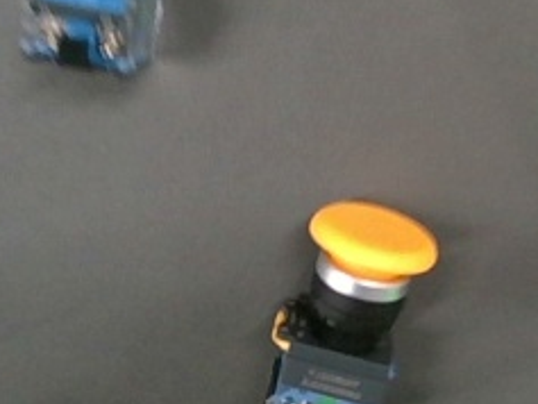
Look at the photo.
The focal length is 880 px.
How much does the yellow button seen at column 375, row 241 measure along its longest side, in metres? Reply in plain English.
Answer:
The longest side of the yellow button seen at column 375, row 241 is approximately 0.039 metres.
